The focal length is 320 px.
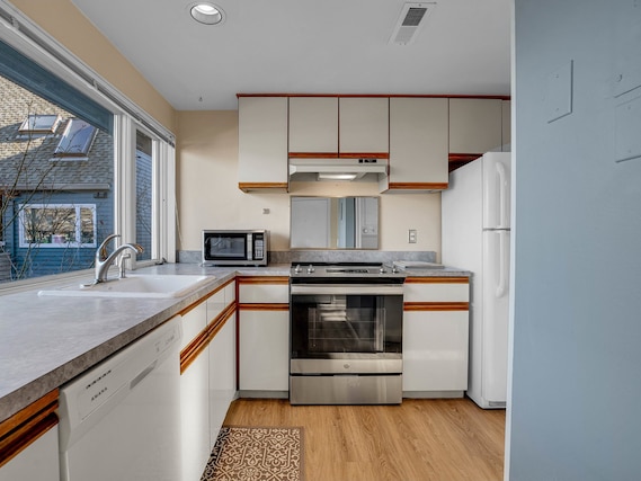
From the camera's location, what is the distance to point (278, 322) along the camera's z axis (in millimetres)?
2338

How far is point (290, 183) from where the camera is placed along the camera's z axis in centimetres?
277

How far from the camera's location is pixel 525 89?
3.53ft

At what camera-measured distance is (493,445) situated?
1926 millimetres

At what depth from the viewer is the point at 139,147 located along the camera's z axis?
2.41m

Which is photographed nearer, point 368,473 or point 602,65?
point 602,65

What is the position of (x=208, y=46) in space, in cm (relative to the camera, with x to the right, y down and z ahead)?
(-69, -119, 194)

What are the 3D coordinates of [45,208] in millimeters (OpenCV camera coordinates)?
(-1333, -152, 1493)

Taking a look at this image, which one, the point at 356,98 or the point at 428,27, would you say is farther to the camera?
the point at 356,98

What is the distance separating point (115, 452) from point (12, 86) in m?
1.53

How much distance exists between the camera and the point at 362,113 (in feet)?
8.63

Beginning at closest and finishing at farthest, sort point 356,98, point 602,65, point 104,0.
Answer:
1. point 602,65
2. point 104,0
3. point 356,98

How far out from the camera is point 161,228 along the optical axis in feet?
9.04

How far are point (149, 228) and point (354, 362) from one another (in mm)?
1972

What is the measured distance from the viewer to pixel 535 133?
3.38ft

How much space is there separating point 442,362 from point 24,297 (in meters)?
2.48

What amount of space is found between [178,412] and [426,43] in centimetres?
233

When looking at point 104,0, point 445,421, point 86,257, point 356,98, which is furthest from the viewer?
point 356,98

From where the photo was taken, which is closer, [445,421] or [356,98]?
[445,421]

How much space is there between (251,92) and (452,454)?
280 cm

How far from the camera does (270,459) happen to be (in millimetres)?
1724

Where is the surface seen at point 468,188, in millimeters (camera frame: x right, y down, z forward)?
(1116, -394, 2496)

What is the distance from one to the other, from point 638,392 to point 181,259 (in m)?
2.89
